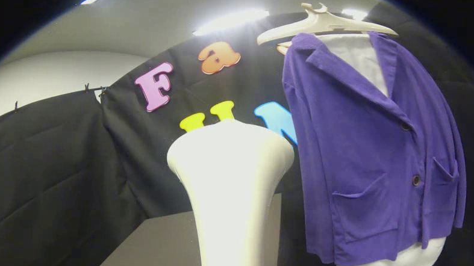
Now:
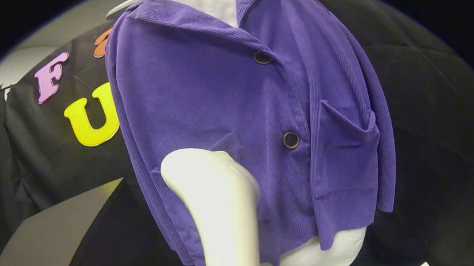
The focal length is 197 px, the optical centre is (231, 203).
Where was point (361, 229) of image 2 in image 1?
[442, 238]
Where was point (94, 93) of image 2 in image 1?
[213, 110]
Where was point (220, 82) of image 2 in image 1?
[382, 139]
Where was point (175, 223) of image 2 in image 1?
[339, 230]
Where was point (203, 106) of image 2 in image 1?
[372, 154]
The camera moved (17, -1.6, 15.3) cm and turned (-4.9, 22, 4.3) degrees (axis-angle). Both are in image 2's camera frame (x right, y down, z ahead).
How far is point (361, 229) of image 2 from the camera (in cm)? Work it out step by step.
Same point in image 1: (442, 238)
Lens distortion: too large to triangulate
Estimated depth ≈ 29.8 cm
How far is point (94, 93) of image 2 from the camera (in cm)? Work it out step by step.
Same point in image 1: (213, 110)
Lens distortion: too large to triangulate
Estimated depth ≈ 58.9 cm
